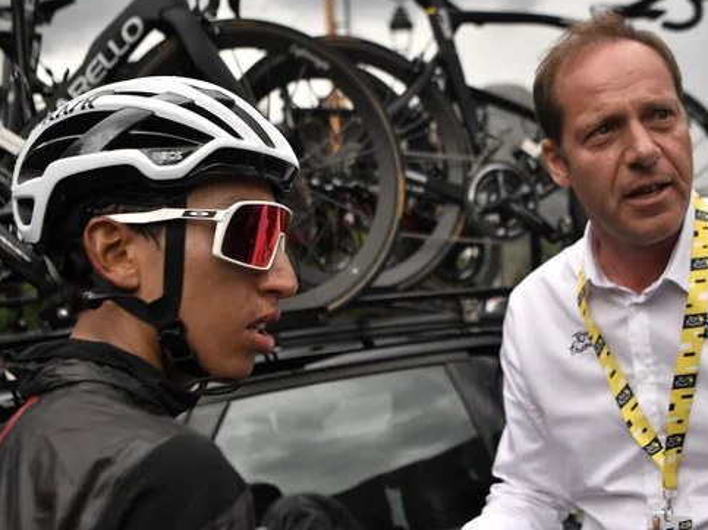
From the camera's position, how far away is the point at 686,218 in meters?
2.08

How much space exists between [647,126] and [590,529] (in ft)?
3.12

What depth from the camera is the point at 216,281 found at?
136 cm

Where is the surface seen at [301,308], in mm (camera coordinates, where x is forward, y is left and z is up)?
(3288, 183, -152)

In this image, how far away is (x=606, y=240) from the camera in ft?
7.22

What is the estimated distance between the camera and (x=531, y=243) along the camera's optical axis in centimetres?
514

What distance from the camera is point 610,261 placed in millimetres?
2177

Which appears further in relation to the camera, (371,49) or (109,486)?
(371,49)

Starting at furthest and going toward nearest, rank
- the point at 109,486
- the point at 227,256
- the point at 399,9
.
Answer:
1. the point at 399,9
2. the point at 227,256
3. the point at 109,486

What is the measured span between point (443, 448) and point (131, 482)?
6.22 ft

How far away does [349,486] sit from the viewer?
265cm

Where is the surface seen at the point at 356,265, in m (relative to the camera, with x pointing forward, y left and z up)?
(3.78, -0.01, 0.00)

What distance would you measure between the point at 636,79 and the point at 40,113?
90.9 inches

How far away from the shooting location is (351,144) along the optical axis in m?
4.33

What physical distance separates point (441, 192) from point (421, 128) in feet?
1.45

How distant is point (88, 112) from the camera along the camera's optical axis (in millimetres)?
1423

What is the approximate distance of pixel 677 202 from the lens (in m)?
2.05

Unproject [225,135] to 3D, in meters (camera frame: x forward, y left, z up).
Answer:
(1.39, 0.19, 0.19)

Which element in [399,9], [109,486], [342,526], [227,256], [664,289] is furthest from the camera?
[399,9]

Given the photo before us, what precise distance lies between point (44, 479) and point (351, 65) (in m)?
3.14

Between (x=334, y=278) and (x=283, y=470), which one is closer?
(x=283, y=470)

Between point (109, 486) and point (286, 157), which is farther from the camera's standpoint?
point (286, 157)

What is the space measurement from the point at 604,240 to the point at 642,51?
46 centimetres
